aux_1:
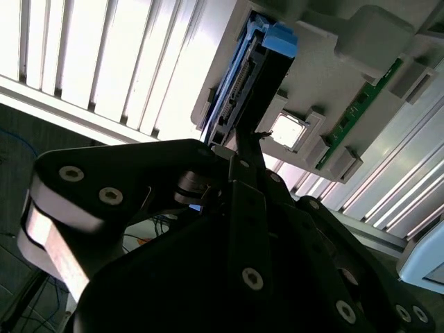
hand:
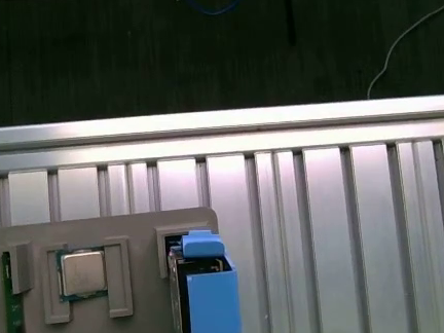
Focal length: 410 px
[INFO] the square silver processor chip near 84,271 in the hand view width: 3 cm
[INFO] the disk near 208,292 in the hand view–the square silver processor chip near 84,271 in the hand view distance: 16 cm
